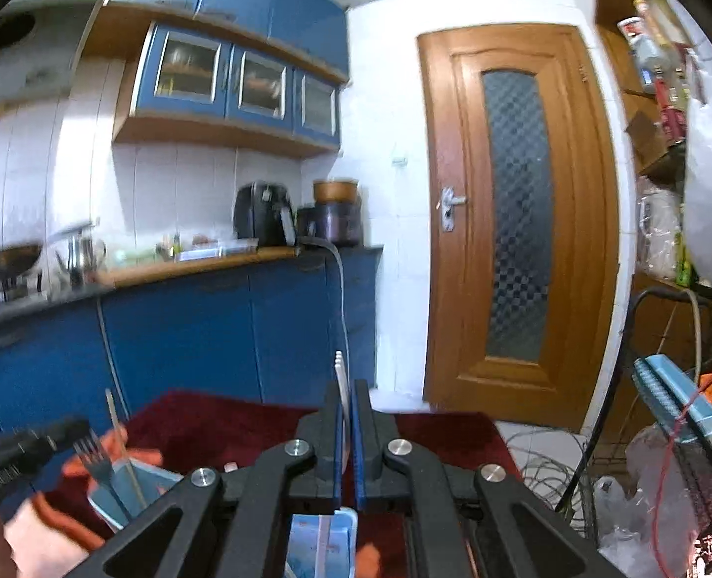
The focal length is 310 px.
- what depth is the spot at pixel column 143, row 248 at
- 96.7cm
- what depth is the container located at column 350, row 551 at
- 12.9cm
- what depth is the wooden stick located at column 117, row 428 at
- 16.1cm
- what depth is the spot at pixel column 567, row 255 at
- 100.6cm
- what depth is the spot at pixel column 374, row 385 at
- 164.5cm
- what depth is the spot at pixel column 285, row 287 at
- 102.2cm
